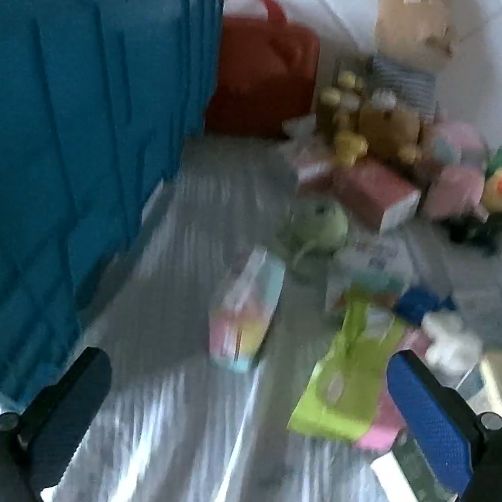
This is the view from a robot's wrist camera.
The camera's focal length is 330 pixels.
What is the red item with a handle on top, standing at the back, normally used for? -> It is normally used for carrying or storing belongings.
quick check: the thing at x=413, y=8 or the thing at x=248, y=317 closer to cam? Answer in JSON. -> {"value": "thing at x=248, y=317"}
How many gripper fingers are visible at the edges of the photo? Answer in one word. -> Two
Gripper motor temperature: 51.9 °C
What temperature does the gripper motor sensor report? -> The gripper motor temperature is 51.9 °C.
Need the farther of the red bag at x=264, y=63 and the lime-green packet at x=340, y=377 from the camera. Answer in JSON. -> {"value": "red bag"}
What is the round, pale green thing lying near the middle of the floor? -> A soft toy
